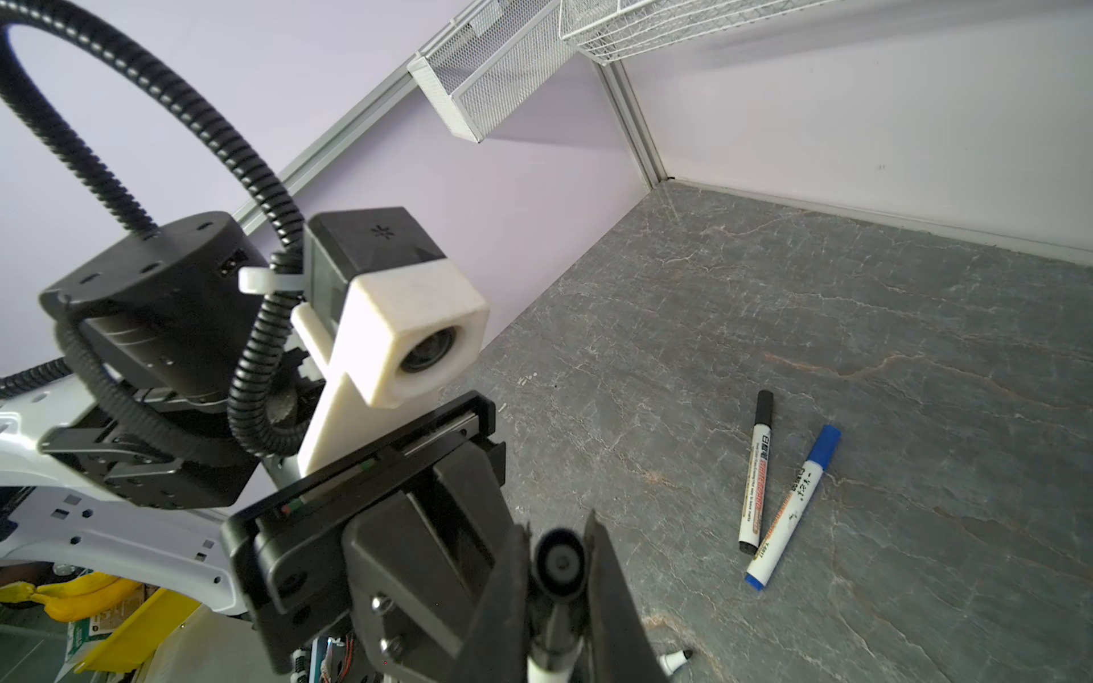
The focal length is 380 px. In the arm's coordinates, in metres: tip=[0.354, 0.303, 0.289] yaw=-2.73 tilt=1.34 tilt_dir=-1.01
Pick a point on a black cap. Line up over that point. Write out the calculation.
Black cap: pixel (558, 562)
Going straight down, the gripper lands: below the picture
Offset right in the picture ≈ 0.009 m
Offset up in the picture ≈ -0.008 m (as if seen from straight overhead; perspective puts the point's pixel above the landing spot)
Picture right, in the arm's axes = (cos(yaw), sin(yaw)) = (cos(-2.73), sin(-2.73)) = (-0.916, -0.400)
Picture up, in the arm's axes = (-sin(yaw), cos(yaw)) = (0.400, -0.916)
Move = offset right · picture right + offset up · picture up = 0.009 · (-0.916, -0.400) + (-0.008) · (0.400, -0.916) = (-0.011, 0.004) m
Target = tip + move = (0.354, 0.303) + (-0.011, 0.004) = (0.343, 0.307) m
Length of the move = √((-0.011)² + 0.004²) = 0.012 m
Lined up before the move (within 0.02 m)? 0.012 < 0.02, so yes
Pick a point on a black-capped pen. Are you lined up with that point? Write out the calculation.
Black-capped pen: pixel (755, 473)
Going straight down, the gripper lands: below the picture
Offset right in the picture ≈ 0.039 m
Offset up in the picture ≈ 0.127 m
Picture right, in the arm's axes = (cos(yaw), sin(yaw)) = (cos(-2.73), sin(-2.73)) = (-0.916, -0.400)
Picture up, in the arm's axes = (-sin(yaw), cos(yaw)) = (0.400, -0.916)
Move = offset right · picture right + offset up · picture up = 0.039 · (-0.916, -0.400) + 0.127 · (0.400, -0.916) = (0.015, -0.132) m
Target = tip + move = (0.354, 0.303) + (0.015, -0.132) = (0.369, 0.171) m
Length of the move = √(0.015² + (-0.132)²) = 0.133 m
Lined up (within 0.02 m)? 0.133 ≥ 0.02, so no
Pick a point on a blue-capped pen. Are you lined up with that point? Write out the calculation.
Blue-capped pen: pixel (793, 508)
Going straight down, the gripper lands: below the picture
Offset right in the picture ≈ 0.055 m
Offset up in the picture ≈ 0.094 m
Picture right, in the arm's axes = (cos(yaw), sin(yaw)) = (cos(-2.73), sin(-2.73)) = (-0.916, -0.400)
Picture up, in the arm's axes = (-sin(yaw), cos(yaw)) = (0.400, -0.916)
Move = offset right · picture right + offset up · picture up = 0.055 · (-0.916, -0.400) + 0.094 · (0.400, -0.916) = (-0.013, -0.108) m
Target = tip + move = (0.354, 0.303) + (-0.013, -0.108) = (0.341, 0.195) m
Length of the move = √((-0.013)² + (-0.108)²) = 0.109 m
Lined up (within 0.02 m)? 0.109 ≥ 0.02, so no
